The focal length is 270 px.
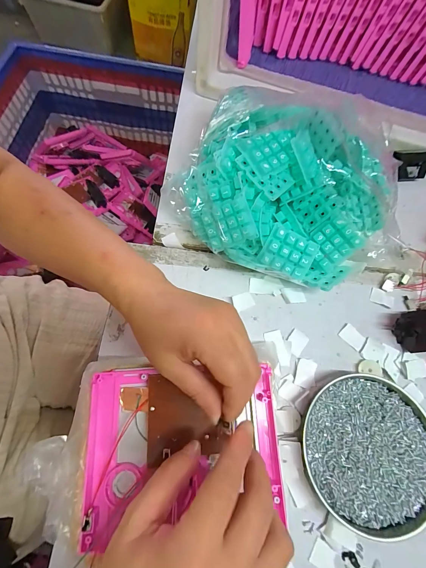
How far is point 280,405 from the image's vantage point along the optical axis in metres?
0.29

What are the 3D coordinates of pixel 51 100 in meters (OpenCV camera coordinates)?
(-0.600, -0.681, 1.021)

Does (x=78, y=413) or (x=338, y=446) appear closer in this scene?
(x=78, y=413)

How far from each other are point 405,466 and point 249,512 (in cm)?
19.9

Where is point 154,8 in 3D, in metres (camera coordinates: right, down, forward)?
(-0.262, -1.226, 1.222)

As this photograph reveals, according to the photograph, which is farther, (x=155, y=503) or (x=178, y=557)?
(x=155, y=503)

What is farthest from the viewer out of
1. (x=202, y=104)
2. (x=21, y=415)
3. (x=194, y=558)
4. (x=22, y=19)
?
(x=22, y=19)

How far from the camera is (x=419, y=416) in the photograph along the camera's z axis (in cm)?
28.5

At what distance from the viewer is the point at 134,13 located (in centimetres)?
126.4

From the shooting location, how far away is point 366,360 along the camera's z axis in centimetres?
31.7

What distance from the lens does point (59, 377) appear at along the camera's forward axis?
14.08 inches

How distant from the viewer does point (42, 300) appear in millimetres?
386

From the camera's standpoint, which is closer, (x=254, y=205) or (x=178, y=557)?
(x=178, y=557)

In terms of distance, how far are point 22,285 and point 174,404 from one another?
1.030 ft

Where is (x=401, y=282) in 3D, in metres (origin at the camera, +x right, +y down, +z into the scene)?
(0.242, -0.002, 0.353)

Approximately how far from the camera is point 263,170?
0.29 metres

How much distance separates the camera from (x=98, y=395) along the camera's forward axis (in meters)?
0.25

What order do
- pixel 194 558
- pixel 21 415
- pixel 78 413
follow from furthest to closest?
pixel 21 415, pixel 78 413, pixel 194 558

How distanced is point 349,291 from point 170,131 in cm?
98.7

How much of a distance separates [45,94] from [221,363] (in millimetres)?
1263

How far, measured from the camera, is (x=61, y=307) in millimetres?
386

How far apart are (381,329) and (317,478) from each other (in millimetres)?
185

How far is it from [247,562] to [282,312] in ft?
0.76
